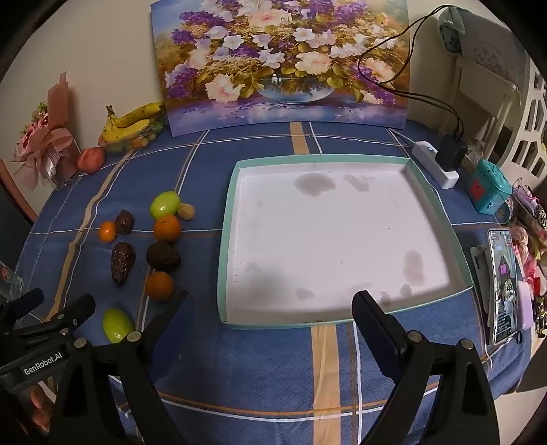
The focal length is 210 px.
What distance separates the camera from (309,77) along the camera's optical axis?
1.143ft

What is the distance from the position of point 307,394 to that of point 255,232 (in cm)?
19.2

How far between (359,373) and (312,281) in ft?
0.36

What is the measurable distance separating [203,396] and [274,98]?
1.691 ft

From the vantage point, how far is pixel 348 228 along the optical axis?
250 millimetres

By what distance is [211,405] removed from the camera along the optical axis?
0.481ft

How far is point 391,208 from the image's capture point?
10.32 inches

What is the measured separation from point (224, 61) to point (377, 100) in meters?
0.35

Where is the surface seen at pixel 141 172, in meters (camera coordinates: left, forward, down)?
(0.276, 0.365, -0.133)

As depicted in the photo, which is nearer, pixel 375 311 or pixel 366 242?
pixel 375 311

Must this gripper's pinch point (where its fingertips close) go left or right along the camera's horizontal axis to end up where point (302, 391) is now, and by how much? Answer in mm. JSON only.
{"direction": "right", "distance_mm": 26}

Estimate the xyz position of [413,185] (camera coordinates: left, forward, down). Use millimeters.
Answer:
(-229, 280, -81)

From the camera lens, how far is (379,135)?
0.39 m

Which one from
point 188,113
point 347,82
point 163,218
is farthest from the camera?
point 188,113

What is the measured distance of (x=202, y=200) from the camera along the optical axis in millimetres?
299

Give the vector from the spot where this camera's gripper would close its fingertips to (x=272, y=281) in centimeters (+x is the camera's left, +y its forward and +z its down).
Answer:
(0.1, 9.1, 1.3)

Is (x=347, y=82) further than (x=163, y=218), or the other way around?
(x=347, y=82)

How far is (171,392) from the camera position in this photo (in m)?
0.15

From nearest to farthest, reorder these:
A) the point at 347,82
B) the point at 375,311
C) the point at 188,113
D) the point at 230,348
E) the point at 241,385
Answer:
the point at 375,311
the point at 241,385
the point at 230,348
the point at 347,82
the point at 188,113

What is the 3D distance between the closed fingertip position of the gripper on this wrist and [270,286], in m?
0.09

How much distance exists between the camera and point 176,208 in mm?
276

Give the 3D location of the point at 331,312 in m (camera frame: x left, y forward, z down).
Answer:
(-0.059, 0.197, 0.078)

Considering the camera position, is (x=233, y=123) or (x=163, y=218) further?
(x=233, y=123)

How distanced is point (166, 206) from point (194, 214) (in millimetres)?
42

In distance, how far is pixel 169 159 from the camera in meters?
0.38

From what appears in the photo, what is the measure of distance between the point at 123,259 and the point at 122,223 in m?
0.07

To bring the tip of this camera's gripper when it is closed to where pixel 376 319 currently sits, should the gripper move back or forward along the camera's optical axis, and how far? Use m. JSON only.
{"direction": "back", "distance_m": 0.053}
